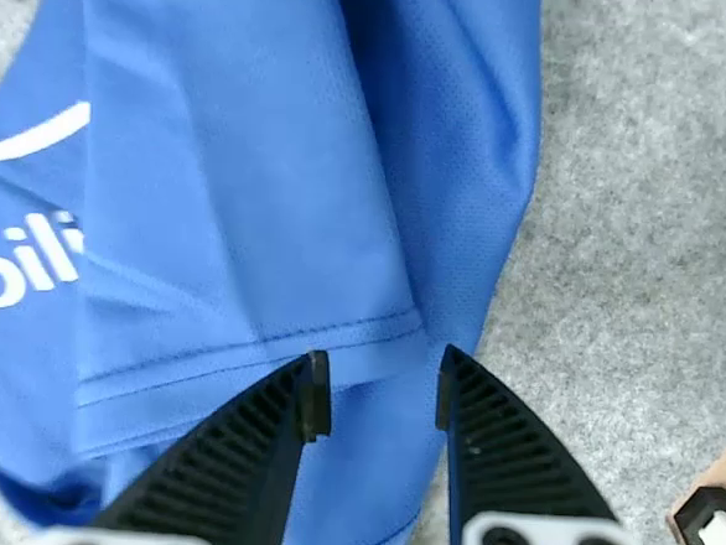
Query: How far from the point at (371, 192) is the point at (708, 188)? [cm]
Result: 9.3 cm.
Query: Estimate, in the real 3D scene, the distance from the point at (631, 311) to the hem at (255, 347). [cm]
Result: 11.0 cm.
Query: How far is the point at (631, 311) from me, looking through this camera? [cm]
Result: 16.7 cm.
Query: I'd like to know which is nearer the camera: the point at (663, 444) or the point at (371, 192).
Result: The point at (371, 192).
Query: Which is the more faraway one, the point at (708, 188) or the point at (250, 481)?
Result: The point at (708, 188).
